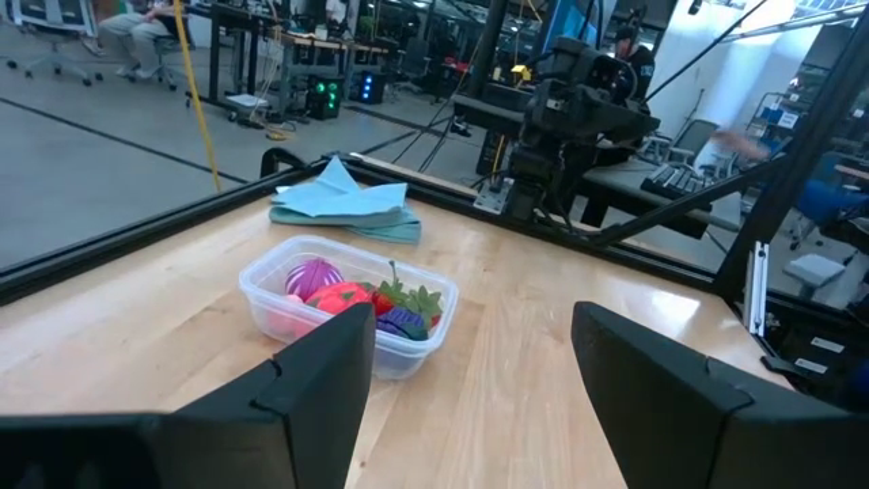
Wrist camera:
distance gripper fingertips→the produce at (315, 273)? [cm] 31.9 cm, roughly.
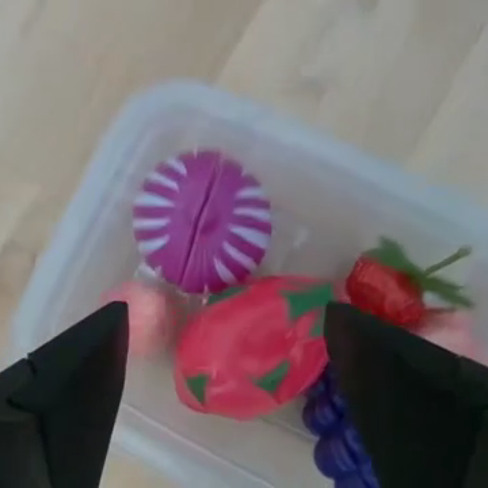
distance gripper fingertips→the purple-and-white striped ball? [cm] 5.9 cm, roughly.
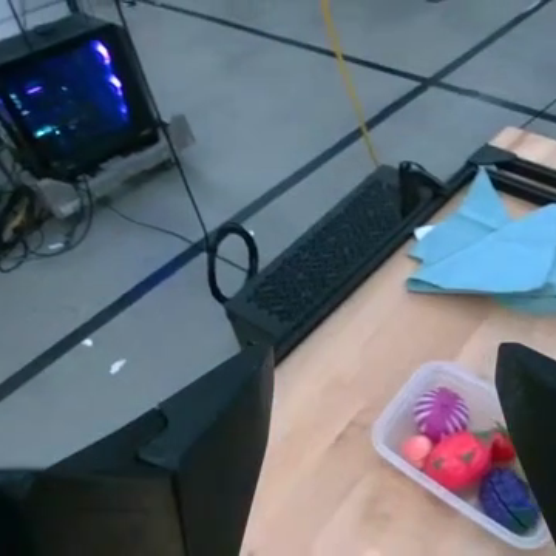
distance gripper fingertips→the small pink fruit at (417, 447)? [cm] 40.6 cm, roughly.
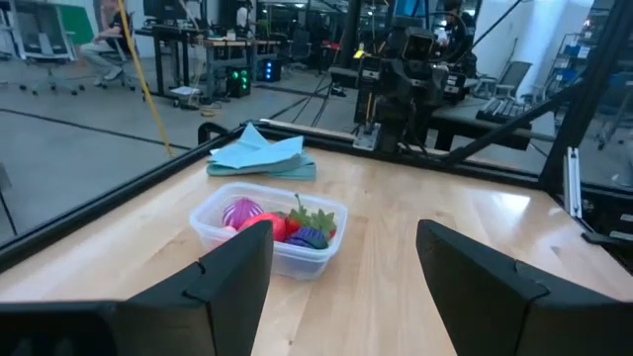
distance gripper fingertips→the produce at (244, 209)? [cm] 31.9 cm, roughly.
